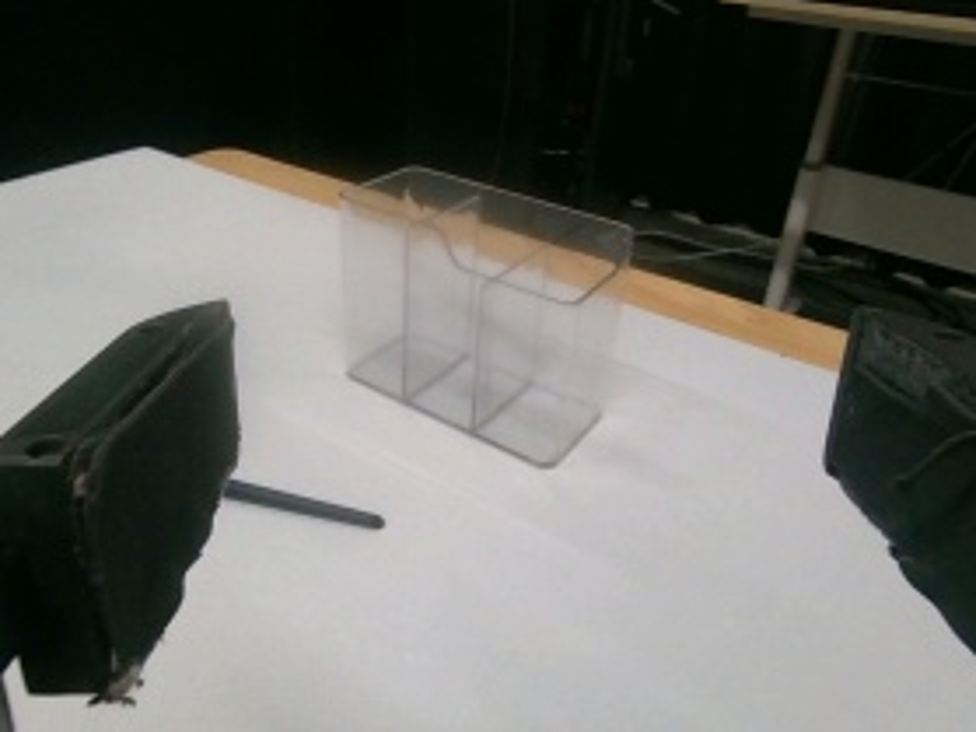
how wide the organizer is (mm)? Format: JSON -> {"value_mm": 133}
